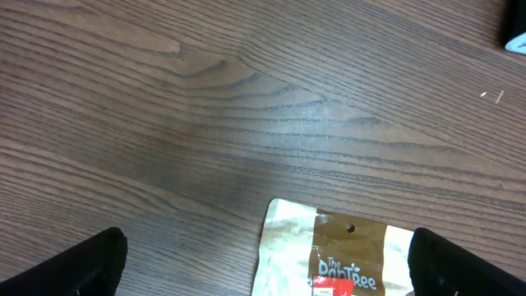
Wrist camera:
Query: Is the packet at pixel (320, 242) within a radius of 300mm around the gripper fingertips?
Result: yes
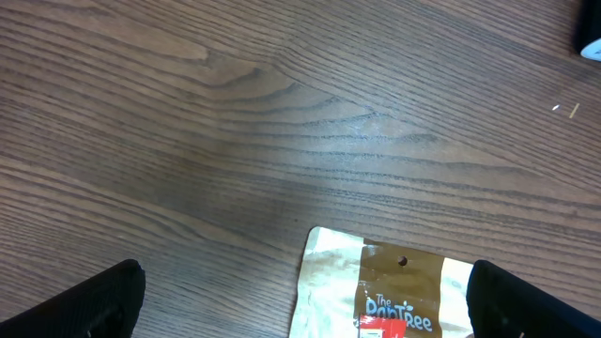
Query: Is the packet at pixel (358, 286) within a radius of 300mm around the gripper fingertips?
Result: yes
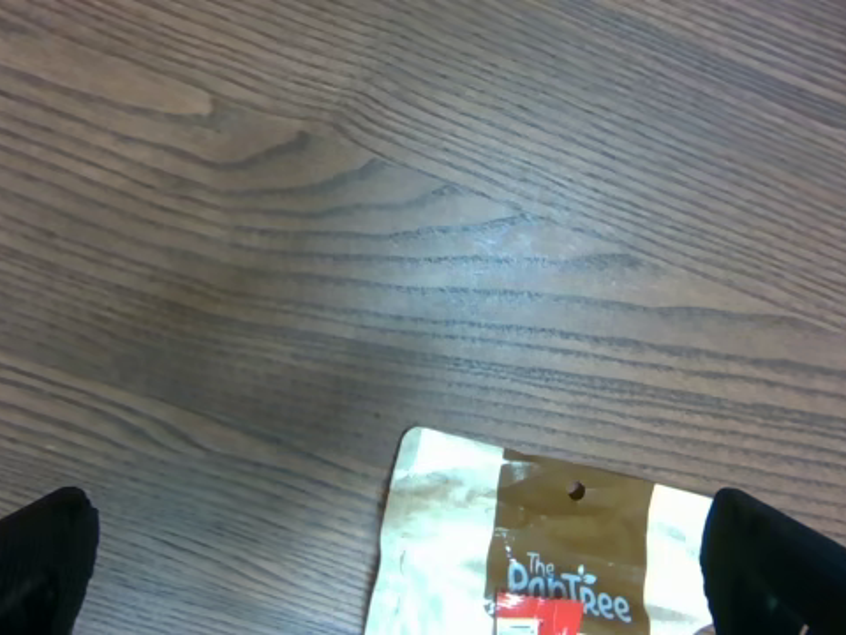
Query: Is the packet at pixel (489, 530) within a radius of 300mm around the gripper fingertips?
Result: yes
